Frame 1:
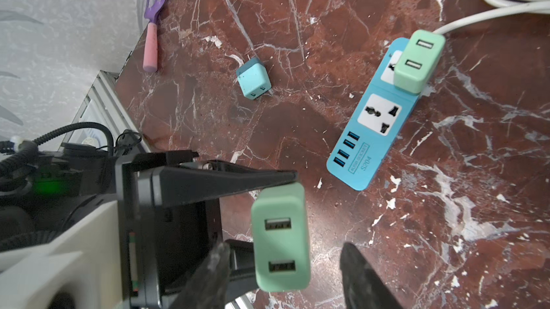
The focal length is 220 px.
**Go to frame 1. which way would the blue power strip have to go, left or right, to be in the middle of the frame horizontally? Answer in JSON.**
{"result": "left"}

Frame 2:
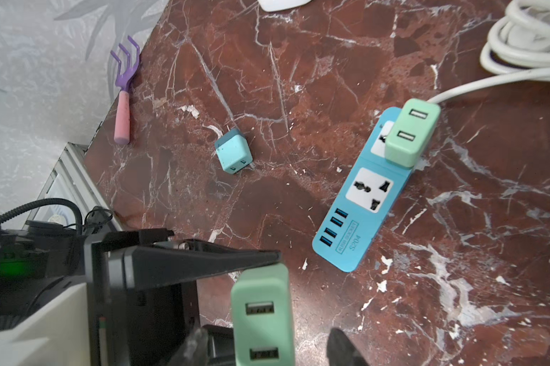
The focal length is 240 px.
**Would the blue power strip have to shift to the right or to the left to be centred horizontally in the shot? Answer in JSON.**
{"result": "left"}

